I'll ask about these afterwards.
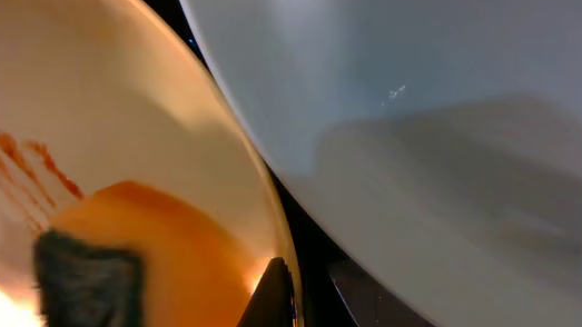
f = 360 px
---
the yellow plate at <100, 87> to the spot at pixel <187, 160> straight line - 34mm
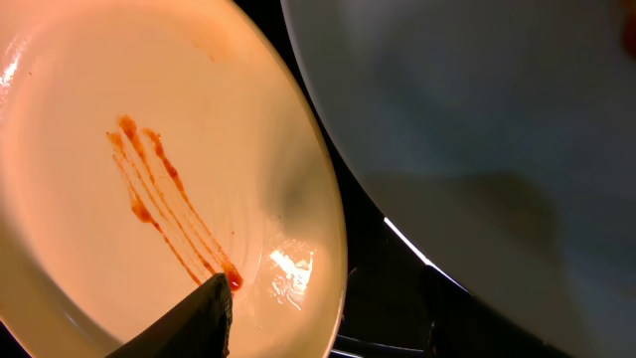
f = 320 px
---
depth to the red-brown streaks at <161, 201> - 127mm
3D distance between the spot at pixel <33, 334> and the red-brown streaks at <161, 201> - 109mm
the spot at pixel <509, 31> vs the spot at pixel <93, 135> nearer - the spot at pixel <509, 31>
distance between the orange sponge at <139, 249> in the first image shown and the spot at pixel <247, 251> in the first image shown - 39mm
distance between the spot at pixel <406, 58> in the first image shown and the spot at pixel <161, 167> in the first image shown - 75mm
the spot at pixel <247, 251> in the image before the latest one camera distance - 104mm
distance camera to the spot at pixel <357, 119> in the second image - 81mm
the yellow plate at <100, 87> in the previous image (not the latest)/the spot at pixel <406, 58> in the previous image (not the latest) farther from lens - the yellow plate at <100, 87> in the previous image (not the latest)
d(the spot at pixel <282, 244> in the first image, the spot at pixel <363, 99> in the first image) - 45mm
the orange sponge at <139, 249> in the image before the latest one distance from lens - 118mm
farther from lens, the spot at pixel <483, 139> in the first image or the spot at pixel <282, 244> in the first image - the spot at pixel <282, 244> in the first image
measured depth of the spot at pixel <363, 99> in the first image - 72mm
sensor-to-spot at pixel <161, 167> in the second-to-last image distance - 107mm
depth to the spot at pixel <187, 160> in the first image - 102mm
